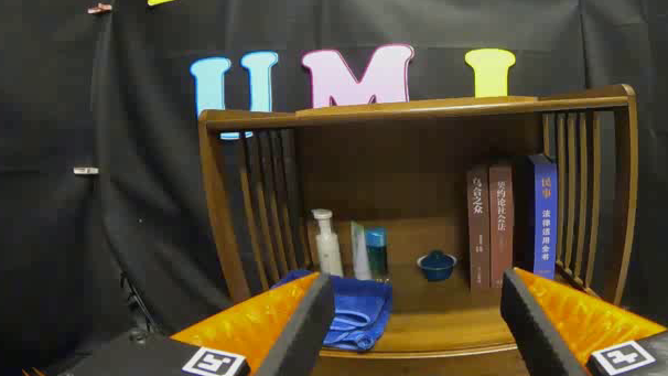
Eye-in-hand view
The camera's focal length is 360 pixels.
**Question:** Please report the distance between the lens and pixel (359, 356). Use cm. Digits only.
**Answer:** 48.1

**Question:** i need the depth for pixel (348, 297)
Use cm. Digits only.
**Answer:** 55.3

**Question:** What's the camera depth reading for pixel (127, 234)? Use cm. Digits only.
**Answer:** 122.9

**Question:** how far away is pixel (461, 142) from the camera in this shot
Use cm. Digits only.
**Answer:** 69.6

